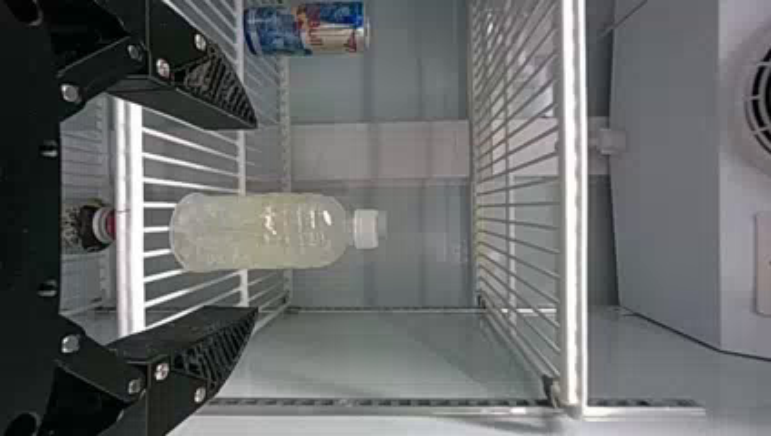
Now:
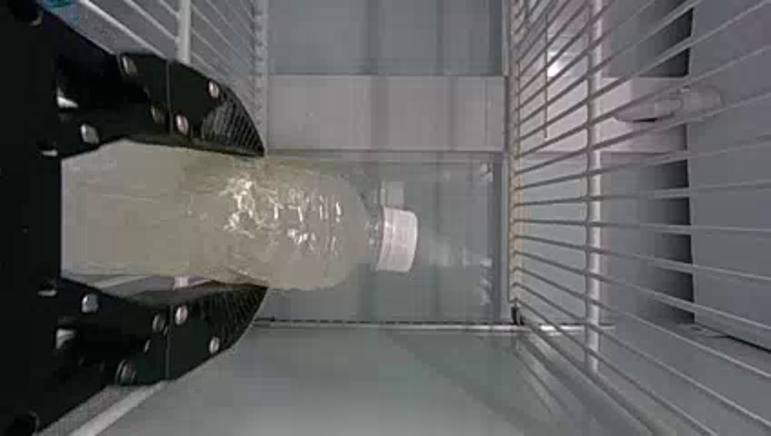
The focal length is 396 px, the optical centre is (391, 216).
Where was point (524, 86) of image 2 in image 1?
[483, 128]
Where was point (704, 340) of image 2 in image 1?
[617, 317]
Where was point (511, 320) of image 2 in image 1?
[477, 305]
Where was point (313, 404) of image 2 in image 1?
[329, 356]
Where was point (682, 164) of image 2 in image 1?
[610, 183]
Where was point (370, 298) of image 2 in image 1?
[371, 291]
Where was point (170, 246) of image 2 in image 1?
[252, 262]
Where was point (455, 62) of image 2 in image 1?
[432, 109]
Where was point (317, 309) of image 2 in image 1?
[332, 300]
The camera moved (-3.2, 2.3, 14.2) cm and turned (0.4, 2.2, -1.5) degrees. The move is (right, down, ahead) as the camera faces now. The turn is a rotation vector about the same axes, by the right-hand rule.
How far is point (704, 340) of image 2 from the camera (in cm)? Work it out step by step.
Same point in image 1: (617, 317)
Lens distortion: small
Without the rotation = (617, 317) rotated by (-0.4, -2.2, 1.5) degrees = (595, 323)
Disparity in x = 595 - 704 = -109 px
Pixels from centre = 595 - 391 = 204 px
Depth = (focal length · move right - pixels from centre · move ahead) / disparity = (396 · (-3.2) - 204 · 14.2) / (-109) = (-1267.2 - 2896.8) / (-109) = -4164 / (-109) = 38.2 cm
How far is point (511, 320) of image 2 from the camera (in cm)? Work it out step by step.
Same point in image 1: (477, 305)
Lens distortion: small
Without the rotation = (477, 305) rotated by (-0.4, -2.2, 1.5) degrees = (459, 309)
Disparity in x = 459 - 511 = -52 px
Pixels from centre = 459 - 391 = 68 px
Depth = (focal length · move right - pixels from centre · move ahead) / disparity = (396 · (-3.2) - 68 · 14.2) / (-52) = (-1267.2 - 965.6) / (-52) = -2232.8 / (-52) = 42.9 cm
